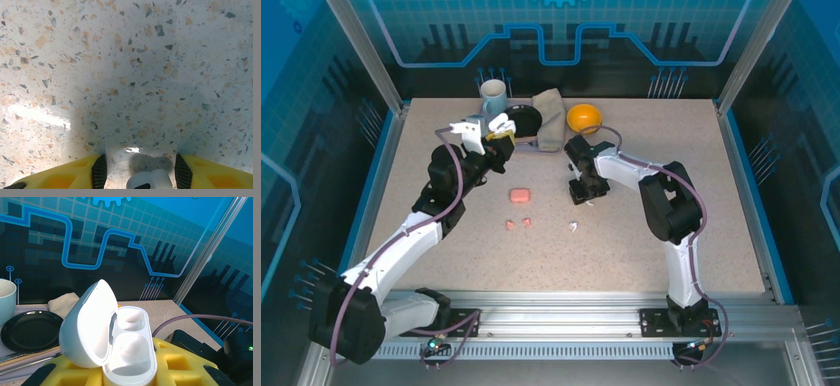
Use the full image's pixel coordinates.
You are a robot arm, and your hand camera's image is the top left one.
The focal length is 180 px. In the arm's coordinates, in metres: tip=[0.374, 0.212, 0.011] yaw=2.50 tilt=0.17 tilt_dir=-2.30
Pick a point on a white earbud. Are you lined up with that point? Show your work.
White earbud: pixel (148, 186)
Where the gripper would land: (140, 163)
Gap right in the picture ≈ 0.005 m
Gap up in the picture ≈ -0.006 m
Picture right, in the arm's axes = (cos(yaw), sin(yaw)) = (cos(2.50), sin(2.50)) = (-0.801, 0.598)
Picture up, in the arm's axes = (-sin(yaw), cos(yaw)) = (-0.598, -0.801)
Move = gap right × picture right + gap up × picture up = 0.005 × (-0.801, 0.598) + (-0.006) × (-0.598, -0.801) = (0.000, 0.008) m
Target = tip + move = (0.374, 0.212) + (0.000, 0.008) = (0.374, 0.220) m
Length of the move = √(0.000² + 0.008²) = 0.008 m
Lined up (within 0.02 m)? 0.008 < 0.02, so yes
